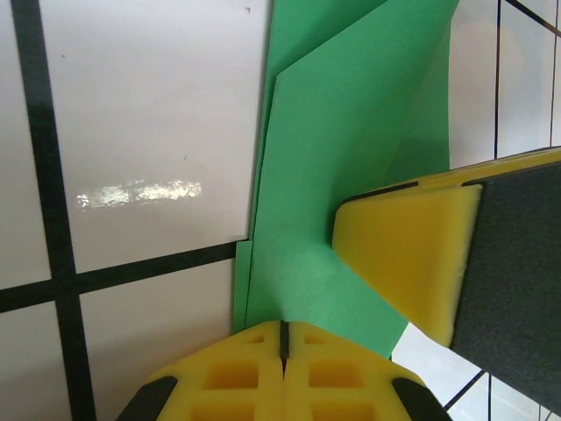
the spot at [188, 306] camera depth:
7.9 centimeters
the spot at [517, 78] camera depth:
19.6 centimeters
the spot at [544, 384] camera depth:
6.5 centimeters
the spot at [373, 347] camera depth:
12.0 centimeters
the spot at [386, 157] camera depth:
11.8 centimeters
